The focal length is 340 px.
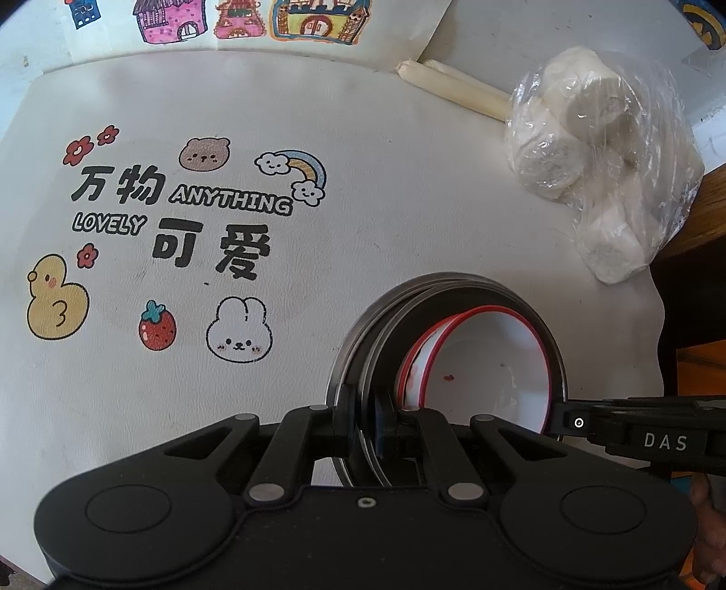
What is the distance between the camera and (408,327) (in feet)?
0.49

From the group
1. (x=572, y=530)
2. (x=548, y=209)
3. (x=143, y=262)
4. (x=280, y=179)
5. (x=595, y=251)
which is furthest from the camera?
(x=548, y=209)

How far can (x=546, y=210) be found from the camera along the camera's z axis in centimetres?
28.1

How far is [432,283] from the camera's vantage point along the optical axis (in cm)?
16.7

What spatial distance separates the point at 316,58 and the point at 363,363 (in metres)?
0.28

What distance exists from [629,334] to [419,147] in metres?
0.29

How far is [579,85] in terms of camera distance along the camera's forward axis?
0.17 metres

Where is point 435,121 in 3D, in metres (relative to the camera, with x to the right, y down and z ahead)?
(0.062, -0.172, 0.269)

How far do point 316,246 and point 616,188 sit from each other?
0.825ft

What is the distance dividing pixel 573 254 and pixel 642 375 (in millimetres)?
163

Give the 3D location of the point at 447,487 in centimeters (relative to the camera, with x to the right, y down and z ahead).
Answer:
(1.6, 3.5, 6.0)

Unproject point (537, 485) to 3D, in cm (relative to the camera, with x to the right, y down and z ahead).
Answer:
(3.5, 3.6, 5.7)

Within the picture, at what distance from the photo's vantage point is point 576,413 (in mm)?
151

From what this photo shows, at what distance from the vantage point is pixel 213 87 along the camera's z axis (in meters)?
0.22

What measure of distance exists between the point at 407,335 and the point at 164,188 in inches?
7.71

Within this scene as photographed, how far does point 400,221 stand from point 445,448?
0.618ft

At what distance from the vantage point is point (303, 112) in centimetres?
23.8

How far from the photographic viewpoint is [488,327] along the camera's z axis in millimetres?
162

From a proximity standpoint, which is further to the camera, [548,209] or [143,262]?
[548,209]

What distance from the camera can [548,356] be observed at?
171 mm

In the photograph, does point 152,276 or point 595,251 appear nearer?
point 152,276

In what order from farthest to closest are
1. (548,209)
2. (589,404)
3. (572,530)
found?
(548,209) → (589,404) → (572,530)

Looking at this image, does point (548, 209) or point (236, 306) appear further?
point (548, 209)
